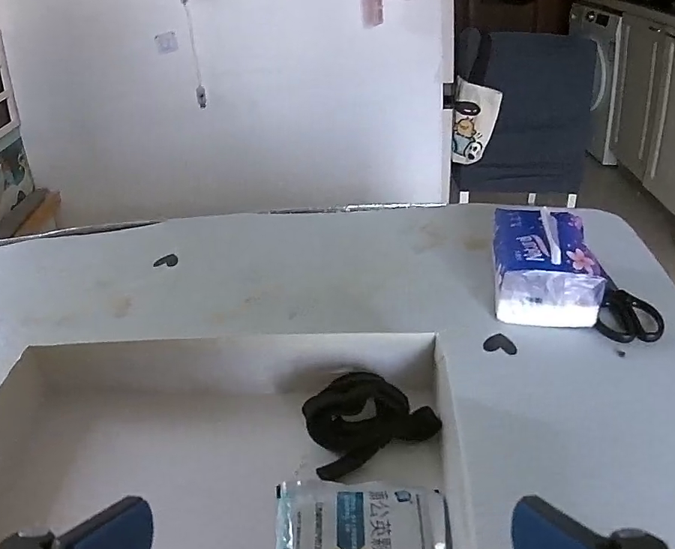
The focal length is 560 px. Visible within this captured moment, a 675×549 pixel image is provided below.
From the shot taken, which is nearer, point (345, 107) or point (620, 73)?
point (345, 107)

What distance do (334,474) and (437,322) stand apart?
7.11 inches

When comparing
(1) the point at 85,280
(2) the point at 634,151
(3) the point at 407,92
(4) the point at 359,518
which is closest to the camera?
(4) the point at 359,518

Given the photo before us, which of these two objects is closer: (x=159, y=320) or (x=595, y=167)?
(x=159, y=320)

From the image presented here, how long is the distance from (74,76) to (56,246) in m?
0.90

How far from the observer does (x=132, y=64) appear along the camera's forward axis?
4.300 ft

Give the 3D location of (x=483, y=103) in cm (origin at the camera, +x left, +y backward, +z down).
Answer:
(-37.7, -138.8, -45.7)

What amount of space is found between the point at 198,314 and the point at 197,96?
3.356ft

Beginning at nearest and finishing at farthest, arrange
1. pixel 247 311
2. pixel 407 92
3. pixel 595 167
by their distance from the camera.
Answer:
1. pixel 247 311
2. pixel 407 92
3. pixel 595 167

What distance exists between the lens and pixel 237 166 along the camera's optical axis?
146.6 cm

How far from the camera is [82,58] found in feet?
4.24

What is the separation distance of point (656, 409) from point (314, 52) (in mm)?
1178

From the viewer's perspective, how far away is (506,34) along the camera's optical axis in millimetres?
1298

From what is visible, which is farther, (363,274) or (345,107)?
(345,107)

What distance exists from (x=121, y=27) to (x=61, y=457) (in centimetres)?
123.1

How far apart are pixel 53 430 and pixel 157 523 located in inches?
5.33

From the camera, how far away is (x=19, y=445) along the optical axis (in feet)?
1.18

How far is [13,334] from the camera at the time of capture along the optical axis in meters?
0.50

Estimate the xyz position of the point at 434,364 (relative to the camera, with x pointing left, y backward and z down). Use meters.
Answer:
(-0.067, -0.378, 0.062)

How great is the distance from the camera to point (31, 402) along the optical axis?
1.270 ft

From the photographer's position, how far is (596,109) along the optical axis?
261.5 cm

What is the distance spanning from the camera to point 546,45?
130.0cm

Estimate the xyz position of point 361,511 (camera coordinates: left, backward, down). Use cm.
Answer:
(-1.4, -29.6, 13.4)
